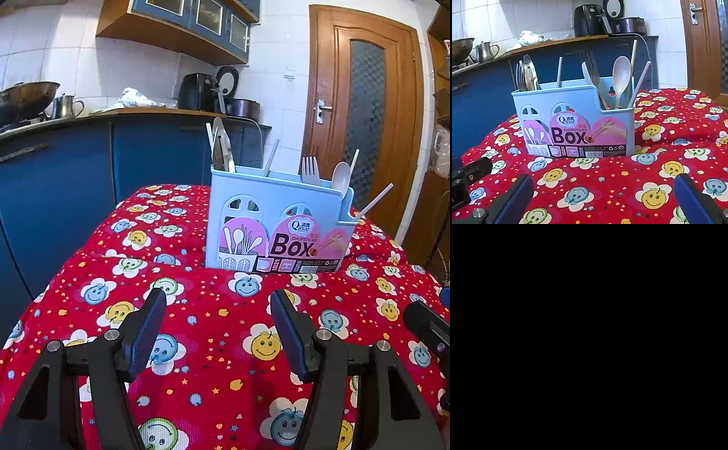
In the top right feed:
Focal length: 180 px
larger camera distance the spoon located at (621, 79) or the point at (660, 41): the point at (660, 41)
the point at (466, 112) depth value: 23.9 inches
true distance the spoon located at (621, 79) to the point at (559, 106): 4.0 inches
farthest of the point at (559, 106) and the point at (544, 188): the point at (559, 106)
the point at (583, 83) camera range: 11.7 inches
